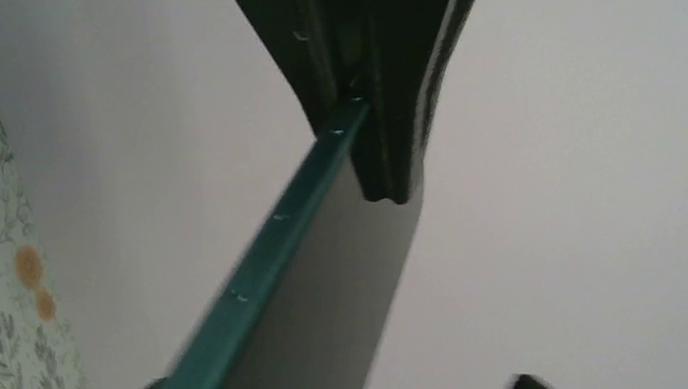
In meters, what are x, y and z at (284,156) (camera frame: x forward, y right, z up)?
(0.499, -0.057, 0.035)

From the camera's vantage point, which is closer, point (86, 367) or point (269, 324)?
point (269, 324)

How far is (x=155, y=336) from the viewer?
0.521 m

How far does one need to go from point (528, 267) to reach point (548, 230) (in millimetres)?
41

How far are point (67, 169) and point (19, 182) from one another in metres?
0.045

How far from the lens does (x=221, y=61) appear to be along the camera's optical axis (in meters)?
0.484

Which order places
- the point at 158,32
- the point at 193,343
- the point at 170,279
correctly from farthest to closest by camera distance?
the point at 170,279, the point at 158,32, the point at 193,343

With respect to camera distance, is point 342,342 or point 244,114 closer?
point 342,342

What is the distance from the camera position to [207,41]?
481 millimetres

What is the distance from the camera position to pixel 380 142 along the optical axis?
12.6cm

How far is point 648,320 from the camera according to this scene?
0.529 metres

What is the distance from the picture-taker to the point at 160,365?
1.727ft

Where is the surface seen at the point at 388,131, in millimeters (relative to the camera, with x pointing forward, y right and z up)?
(123, 10, 15)

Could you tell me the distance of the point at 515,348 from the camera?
53.1cm

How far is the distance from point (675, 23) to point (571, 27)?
0.095m

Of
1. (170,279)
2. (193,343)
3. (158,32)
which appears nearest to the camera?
(193,343)

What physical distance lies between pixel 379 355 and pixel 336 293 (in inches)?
17.26

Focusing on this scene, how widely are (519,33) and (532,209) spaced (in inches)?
6.47

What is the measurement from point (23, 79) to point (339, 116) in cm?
47.1

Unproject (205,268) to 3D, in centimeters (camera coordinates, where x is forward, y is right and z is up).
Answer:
(51.3, -13.8, -7.4)

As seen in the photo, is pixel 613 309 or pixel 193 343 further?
pixel 613 309

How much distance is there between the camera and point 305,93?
12.3cm

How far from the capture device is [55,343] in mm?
483
